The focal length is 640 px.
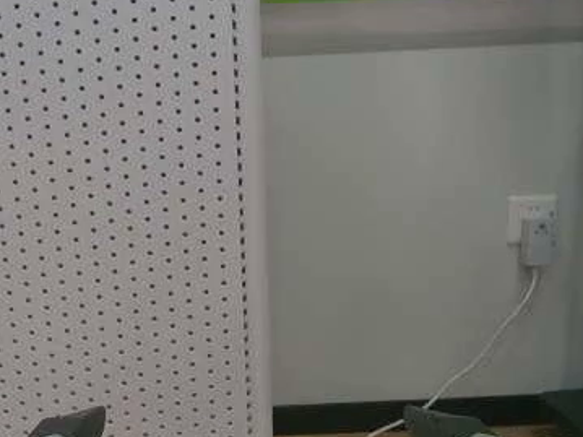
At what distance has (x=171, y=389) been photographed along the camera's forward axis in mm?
614

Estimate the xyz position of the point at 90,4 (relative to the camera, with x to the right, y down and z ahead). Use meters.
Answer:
(-0.178, -0.188, 0.561)

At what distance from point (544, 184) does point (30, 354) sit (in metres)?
0.941

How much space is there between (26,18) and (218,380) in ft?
1.244

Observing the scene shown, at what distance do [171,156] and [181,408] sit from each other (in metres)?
0.248

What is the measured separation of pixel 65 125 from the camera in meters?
0.570

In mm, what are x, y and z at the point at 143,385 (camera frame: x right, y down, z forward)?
(-146, 165, 610)

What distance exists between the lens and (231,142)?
1.949ft

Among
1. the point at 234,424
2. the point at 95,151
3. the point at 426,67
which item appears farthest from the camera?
the point at 426,67

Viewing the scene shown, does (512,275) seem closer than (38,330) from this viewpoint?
No

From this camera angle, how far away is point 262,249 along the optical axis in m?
0.624

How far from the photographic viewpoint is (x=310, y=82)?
1125 millimetres

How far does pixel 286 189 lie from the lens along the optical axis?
3.755 feet

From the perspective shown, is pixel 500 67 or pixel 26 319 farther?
pixel 500 67

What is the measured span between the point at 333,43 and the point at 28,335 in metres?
0.744

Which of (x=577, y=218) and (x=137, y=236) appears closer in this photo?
(x=137, y=236)

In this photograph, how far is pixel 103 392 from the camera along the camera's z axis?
605 millimetres

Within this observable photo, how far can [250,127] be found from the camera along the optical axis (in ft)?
1.975

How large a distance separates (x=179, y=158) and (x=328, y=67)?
59.6cm

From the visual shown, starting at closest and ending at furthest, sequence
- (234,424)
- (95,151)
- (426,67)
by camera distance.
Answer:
(95,151), (234,424), (426,67)

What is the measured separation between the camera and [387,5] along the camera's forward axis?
1122 millimetres

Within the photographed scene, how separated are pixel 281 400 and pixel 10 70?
2.718ft

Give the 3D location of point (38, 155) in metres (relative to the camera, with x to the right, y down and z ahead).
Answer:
(-0.232, -0.058, 0.570)
